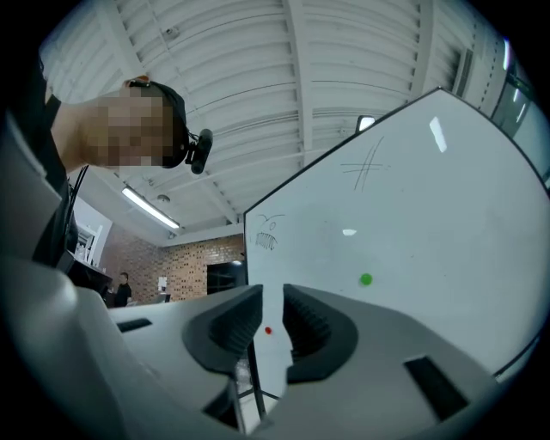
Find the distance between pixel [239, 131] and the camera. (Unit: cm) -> 132.1
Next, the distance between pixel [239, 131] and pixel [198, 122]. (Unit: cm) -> 47.4
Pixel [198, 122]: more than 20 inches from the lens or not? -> yes
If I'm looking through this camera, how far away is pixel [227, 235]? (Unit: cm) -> 249.2
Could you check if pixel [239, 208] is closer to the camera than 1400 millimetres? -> no
